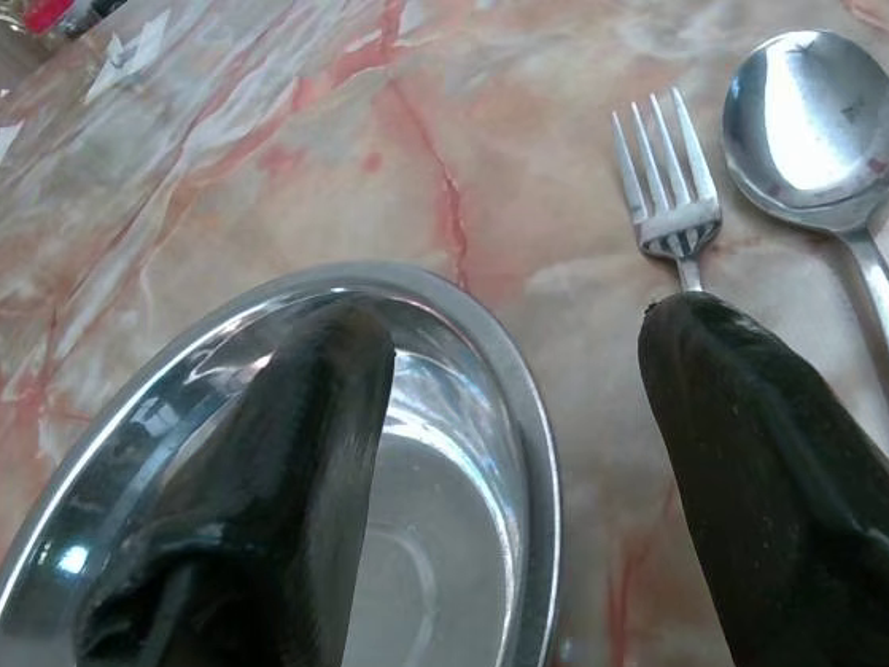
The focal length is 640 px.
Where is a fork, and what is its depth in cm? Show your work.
Pixel: (678, 230)
Opposite edges: (629, 204), (713, 182)
Size in the image = sqrt((713 - 629)^2 + (204 - 182)^2) = 87 px
Actual size ≈ 2.5 cm
Distance from the camera = focal length * actual size / size in the image = 640 * 2.5 / 87 = 18.4 cm
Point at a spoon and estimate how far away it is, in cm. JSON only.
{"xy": [811, 115], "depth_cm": 15.7}
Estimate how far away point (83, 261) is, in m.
0.378
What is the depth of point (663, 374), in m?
0.098
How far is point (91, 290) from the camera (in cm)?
35.0
